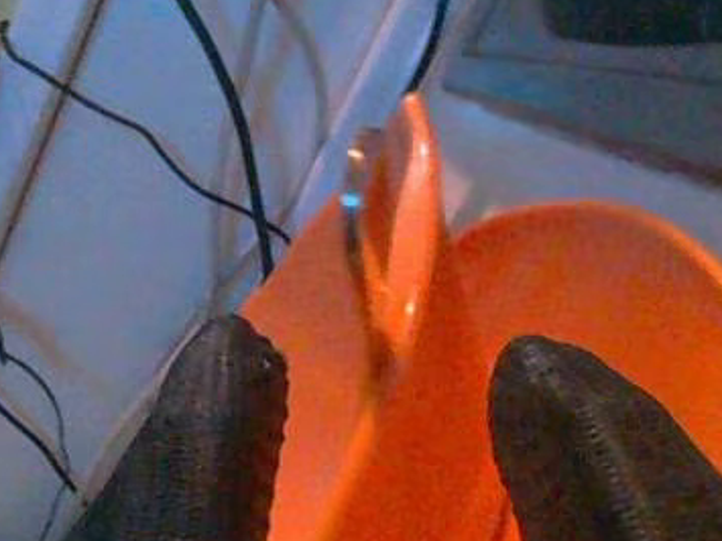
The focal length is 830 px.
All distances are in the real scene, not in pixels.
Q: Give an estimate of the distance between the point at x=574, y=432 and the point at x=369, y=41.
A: I get 18.1 inches.
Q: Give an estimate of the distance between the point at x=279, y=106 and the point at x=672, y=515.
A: I get 18.7 inches.
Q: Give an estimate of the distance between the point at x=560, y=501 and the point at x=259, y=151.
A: I get 18.5 inches.
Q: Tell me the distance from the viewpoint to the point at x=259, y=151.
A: It's roughly 20.8 inches from the lens.
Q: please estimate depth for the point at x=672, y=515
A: 2.6 inches from the camera.
